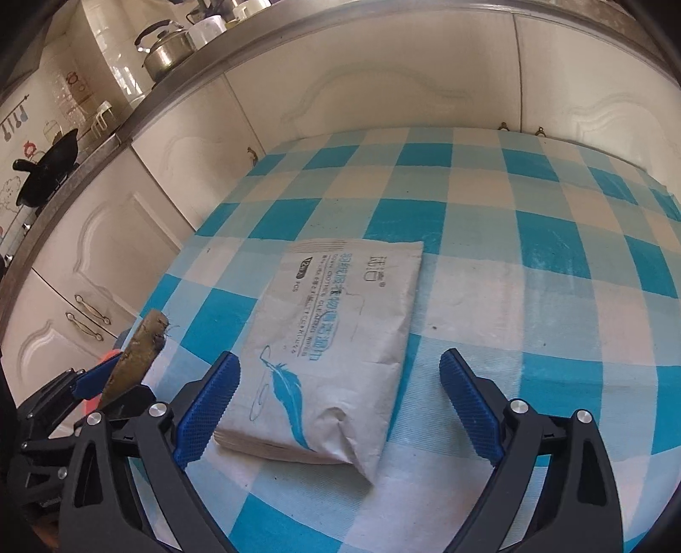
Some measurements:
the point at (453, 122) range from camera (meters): 0.27
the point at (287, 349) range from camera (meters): 0.13
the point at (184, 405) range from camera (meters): 0.07
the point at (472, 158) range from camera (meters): 0.21
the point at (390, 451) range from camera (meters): 0.10
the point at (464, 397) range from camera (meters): 0.08
